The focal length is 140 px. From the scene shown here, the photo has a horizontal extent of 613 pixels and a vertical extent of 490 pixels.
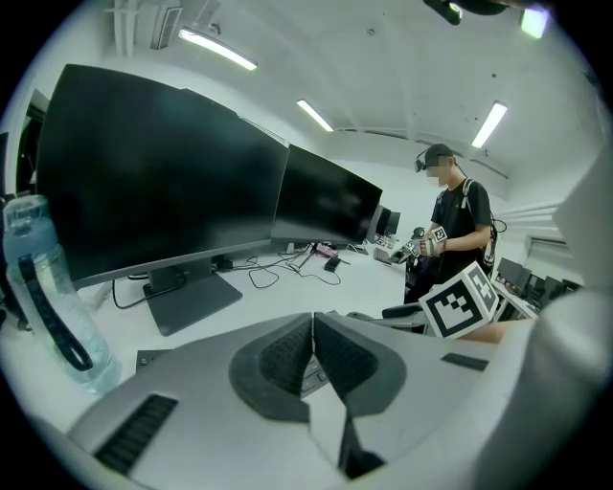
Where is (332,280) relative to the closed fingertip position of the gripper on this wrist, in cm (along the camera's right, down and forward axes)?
(9.0, 9.7, 46.2)

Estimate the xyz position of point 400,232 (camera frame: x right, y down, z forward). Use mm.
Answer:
(2232, -290, 3153)

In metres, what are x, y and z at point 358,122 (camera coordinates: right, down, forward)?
(1.296, -3.170, 2.977)

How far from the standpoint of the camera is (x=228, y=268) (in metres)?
0.443

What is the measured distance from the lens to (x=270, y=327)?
0.260 feet

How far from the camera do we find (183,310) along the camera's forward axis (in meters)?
0.237

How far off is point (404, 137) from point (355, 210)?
4001mm

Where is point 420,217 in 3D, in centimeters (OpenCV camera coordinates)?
(262.9, -62.3, 289.8)

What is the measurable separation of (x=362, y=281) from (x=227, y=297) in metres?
0.537

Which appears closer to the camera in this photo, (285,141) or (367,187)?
(367,187)

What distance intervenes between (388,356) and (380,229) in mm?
2040

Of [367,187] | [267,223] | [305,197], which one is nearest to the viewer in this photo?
[267,223]

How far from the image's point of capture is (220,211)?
289 millimetres

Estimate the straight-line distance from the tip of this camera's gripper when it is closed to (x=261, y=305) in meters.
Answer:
0.291

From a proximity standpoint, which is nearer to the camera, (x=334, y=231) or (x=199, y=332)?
(x=199, y=332)

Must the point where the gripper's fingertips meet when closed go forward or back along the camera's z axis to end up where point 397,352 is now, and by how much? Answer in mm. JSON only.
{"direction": "back", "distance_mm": 60}

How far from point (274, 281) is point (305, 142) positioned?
3962 mm

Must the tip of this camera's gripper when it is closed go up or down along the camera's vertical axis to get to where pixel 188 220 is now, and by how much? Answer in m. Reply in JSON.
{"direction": "up", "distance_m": 0.098}

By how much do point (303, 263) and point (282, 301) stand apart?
279 mm

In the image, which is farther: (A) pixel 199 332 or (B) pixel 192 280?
(B) pixel 192 280

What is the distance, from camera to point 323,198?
596 mm

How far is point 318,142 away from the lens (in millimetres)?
3613

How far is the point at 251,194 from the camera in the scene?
0.351 meters

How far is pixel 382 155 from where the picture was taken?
315.2 centimetres

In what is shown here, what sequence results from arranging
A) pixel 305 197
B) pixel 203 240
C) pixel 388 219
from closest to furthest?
pixel 203 240 < pixel 305 197 < pixel 388 219

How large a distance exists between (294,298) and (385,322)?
0.277m

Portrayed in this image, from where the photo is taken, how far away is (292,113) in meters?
2.658
